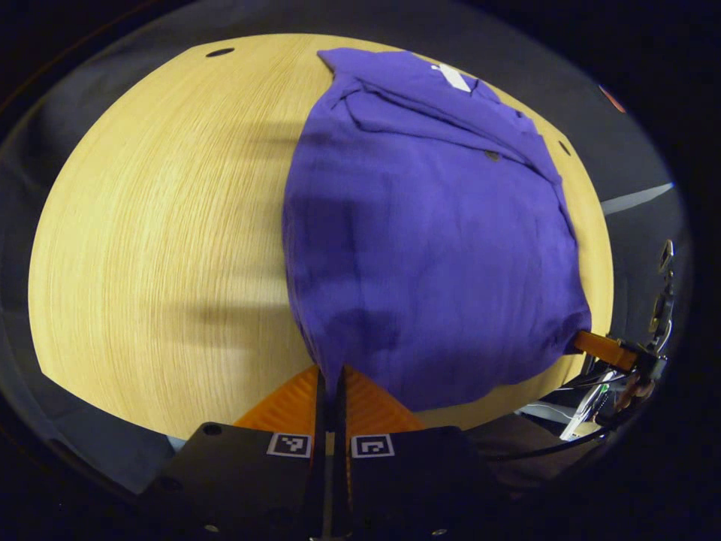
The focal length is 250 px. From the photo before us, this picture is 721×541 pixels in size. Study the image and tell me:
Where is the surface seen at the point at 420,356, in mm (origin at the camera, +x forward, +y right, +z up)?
(181, 51, -79)

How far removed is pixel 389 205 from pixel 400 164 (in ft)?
0.184

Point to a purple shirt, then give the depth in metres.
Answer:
(426, 241), 0.200 metres

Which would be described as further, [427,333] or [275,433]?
[427,333]

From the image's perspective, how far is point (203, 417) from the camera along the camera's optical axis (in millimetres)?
147

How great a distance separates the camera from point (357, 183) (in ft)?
0.644

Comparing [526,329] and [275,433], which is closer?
[275,433]

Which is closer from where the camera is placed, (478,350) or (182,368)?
(182,368)

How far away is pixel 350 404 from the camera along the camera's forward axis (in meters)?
0.096

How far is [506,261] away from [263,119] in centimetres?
30.7

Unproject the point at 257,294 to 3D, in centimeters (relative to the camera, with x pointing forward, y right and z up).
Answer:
(17.9, -8.2, -2.1)

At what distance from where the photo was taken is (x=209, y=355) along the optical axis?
161 mm

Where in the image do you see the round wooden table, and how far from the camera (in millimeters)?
[149,225], 156 millimeters

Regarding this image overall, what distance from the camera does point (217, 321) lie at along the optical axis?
0.548 ft

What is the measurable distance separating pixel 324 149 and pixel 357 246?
0.366 ft

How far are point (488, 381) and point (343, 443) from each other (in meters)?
0.198

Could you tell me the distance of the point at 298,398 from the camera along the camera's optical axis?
0.317ft

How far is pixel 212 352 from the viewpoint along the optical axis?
162 millimetres

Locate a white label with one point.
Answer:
(451, 76)

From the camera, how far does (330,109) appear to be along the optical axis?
0.667 ft
